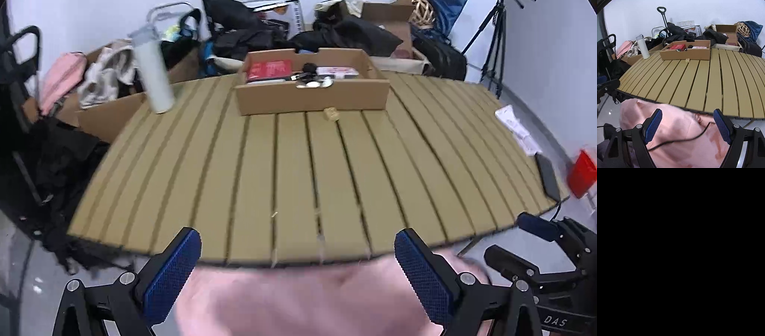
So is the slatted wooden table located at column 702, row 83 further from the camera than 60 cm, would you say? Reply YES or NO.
NO.
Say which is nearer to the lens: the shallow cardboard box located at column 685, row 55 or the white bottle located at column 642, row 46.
shallow cardboard box
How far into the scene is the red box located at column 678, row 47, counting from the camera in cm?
57
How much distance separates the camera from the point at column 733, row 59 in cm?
41
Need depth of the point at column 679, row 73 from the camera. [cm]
39
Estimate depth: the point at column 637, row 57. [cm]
81
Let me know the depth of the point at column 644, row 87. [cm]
36
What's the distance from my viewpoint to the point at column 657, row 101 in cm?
29
